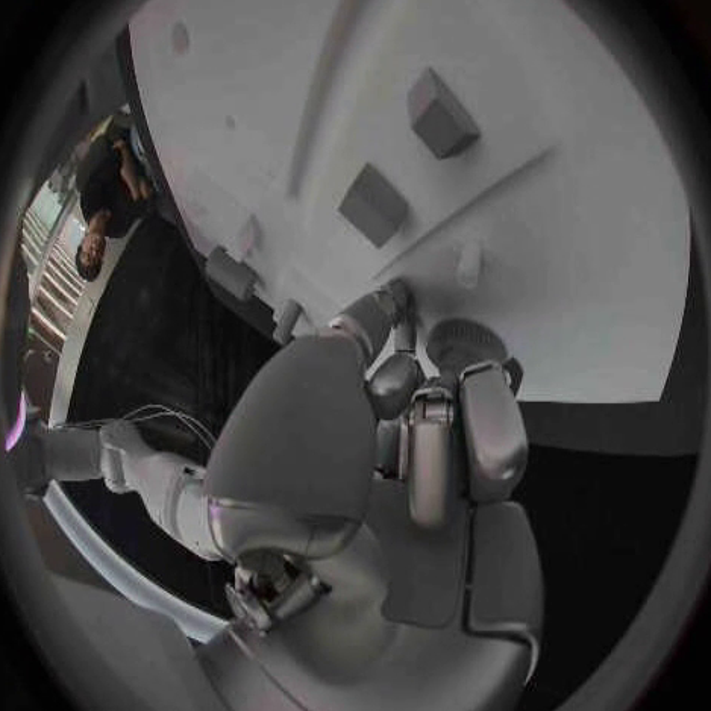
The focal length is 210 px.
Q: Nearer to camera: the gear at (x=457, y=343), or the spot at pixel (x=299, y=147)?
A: spot at pixel (x=299, y=147)
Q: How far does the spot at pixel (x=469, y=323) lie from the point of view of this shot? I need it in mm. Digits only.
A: 115
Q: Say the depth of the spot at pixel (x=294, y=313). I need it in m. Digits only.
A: 0.201
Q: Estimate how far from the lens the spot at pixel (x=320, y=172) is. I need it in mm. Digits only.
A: 84
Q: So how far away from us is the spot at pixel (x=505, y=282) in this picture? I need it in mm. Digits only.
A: 80
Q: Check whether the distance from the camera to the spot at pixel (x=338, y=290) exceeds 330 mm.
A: no
